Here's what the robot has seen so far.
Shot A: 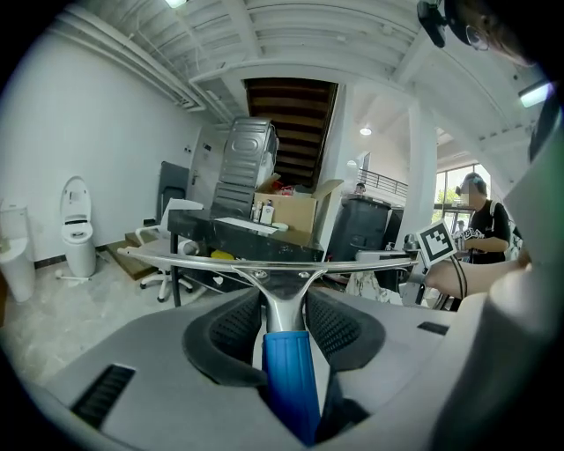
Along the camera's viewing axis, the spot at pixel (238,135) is 1.38m out.
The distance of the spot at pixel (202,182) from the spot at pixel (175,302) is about 2.96m.
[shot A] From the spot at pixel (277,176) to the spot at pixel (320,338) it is 1.38m.
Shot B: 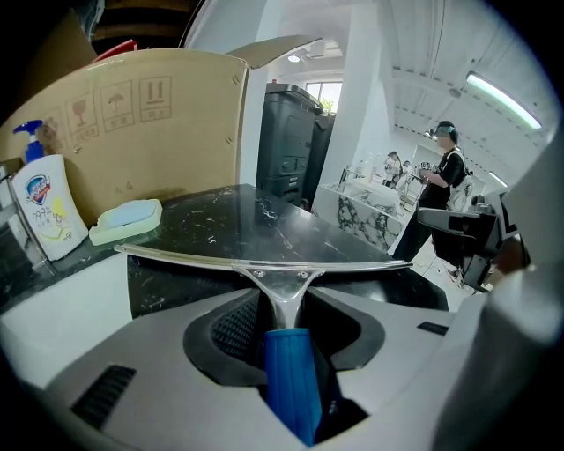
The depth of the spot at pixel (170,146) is 0.17m.
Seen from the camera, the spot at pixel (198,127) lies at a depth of 0.19m.
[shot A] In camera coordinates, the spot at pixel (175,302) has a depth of 0.87m.
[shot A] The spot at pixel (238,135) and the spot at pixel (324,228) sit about 1.46m from each other.
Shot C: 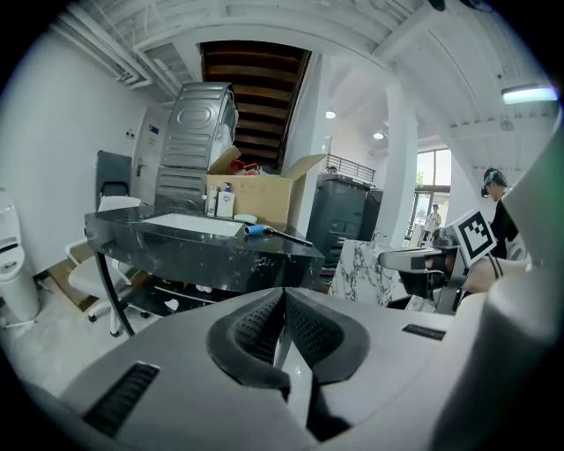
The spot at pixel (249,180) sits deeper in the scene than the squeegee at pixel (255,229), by 0.26m.
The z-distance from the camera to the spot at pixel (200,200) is 1.01m.
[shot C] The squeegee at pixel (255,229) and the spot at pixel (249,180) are 0.40m apart.
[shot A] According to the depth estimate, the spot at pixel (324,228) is 1.34m from the camera.
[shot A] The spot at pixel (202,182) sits 3.00m from the camera.
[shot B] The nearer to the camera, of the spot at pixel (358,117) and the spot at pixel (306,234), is the spot at pixel (306,234).
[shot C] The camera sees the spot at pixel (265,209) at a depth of 0.83m.
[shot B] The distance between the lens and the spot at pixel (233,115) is 0.22m.
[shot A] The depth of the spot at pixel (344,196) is 1.53m.
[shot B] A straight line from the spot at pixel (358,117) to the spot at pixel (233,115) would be 1.12m long.
